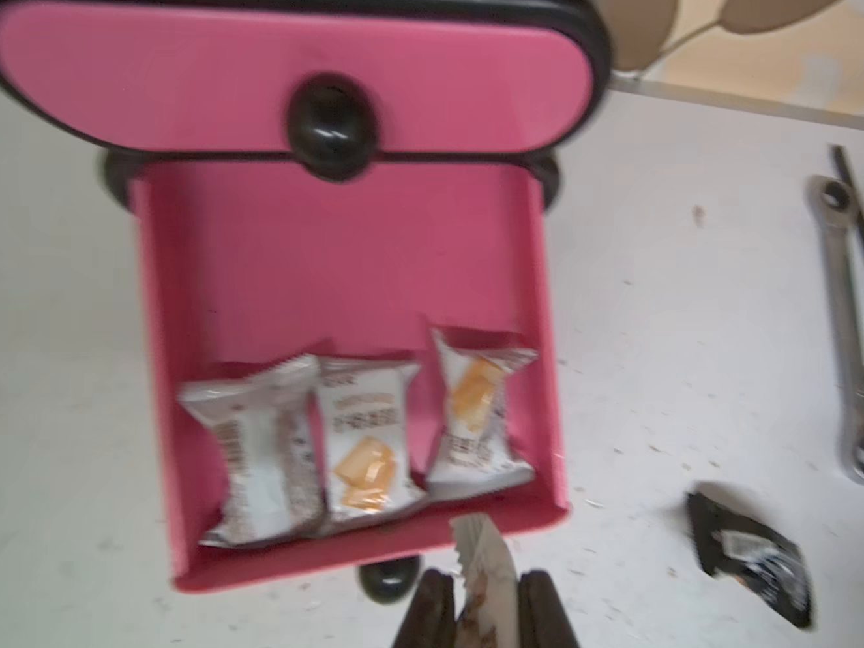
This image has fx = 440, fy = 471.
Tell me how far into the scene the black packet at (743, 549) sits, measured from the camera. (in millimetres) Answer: 245mm
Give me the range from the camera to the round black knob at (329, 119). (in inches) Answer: 5.2in
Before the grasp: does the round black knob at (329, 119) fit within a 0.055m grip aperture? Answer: yes
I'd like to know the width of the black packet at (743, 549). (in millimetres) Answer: 33mm
